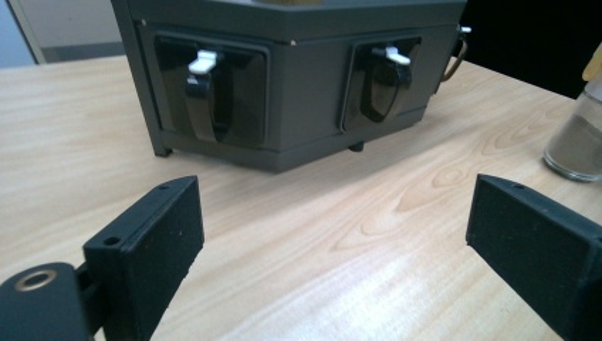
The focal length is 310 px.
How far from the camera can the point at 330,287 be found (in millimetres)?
191

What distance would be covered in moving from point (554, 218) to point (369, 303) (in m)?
0.135

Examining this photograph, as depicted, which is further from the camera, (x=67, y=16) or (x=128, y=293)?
(x=67, y=16)

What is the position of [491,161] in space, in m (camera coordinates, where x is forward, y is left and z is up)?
(0.319, -0.199, 0.010)

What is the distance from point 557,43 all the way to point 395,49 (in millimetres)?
1057

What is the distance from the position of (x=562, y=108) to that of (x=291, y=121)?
0.439 metres

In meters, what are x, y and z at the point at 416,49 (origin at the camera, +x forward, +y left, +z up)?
(0.276, -0.104, 0.110)

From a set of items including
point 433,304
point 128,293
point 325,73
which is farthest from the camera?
point 325,73

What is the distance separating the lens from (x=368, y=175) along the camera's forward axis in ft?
0.928

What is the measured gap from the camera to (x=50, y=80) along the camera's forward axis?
1.249 feet

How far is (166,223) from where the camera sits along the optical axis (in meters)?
0.076

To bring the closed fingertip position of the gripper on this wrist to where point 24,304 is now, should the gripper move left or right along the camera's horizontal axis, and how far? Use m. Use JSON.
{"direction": "left", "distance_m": 0.056}

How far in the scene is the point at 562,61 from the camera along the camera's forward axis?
952mm

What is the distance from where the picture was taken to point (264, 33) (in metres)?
0.189

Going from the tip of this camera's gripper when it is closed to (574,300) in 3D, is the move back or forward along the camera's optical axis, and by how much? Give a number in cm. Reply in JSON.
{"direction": "back", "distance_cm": 4.9}

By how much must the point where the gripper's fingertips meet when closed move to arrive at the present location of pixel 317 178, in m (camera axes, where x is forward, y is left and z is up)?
(0.161, -0.005, 0.001)

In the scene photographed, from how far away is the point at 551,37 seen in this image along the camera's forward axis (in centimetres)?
96.7

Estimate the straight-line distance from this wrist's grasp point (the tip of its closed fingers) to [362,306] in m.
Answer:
0.104

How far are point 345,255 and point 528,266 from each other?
14.2 centimetres

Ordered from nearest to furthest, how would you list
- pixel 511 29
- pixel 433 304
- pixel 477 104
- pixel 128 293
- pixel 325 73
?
pixel 128 293, pixel 433 304, pixel 325 73, pixel 477 104, pixel 511 29

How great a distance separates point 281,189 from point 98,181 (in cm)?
14.7

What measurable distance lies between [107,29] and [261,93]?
138.1 cm

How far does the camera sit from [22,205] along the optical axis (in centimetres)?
21.7

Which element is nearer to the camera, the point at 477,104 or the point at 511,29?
the point at 477,104

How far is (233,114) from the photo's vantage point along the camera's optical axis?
0.229m

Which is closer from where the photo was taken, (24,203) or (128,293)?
(128,293)

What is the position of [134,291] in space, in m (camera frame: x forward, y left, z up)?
(0.063, 0.034, -0.025)
